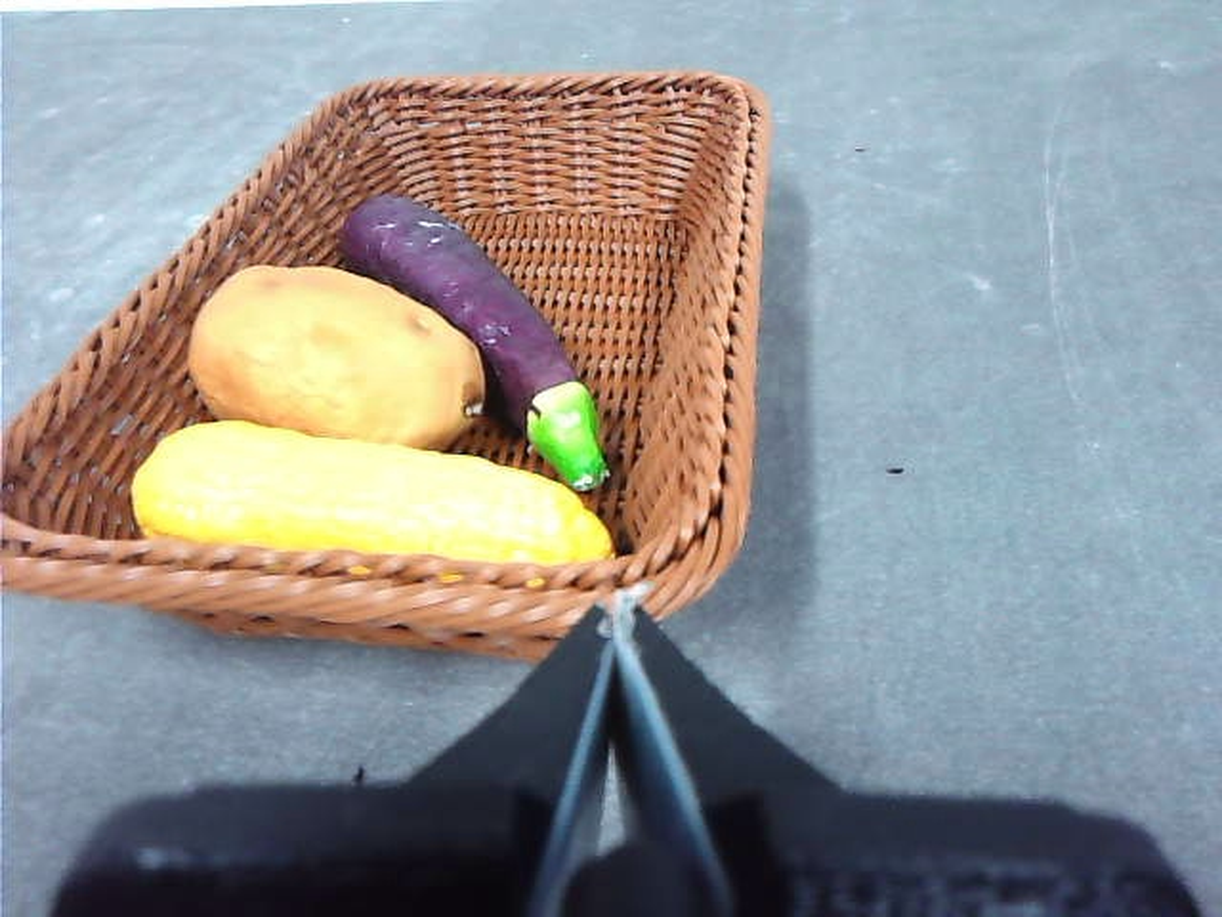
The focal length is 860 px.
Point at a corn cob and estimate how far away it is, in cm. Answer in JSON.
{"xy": [365, 499], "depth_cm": 21.7}
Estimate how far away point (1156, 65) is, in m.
0.50
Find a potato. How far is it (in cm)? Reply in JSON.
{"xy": [329, 358], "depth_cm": 23.8}
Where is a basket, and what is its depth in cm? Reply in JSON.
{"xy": [736, 381], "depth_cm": 22.4}
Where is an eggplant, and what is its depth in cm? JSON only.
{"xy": [470, 304], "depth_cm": 27.9}
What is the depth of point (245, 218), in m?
0.31
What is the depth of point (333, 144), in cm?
36.6
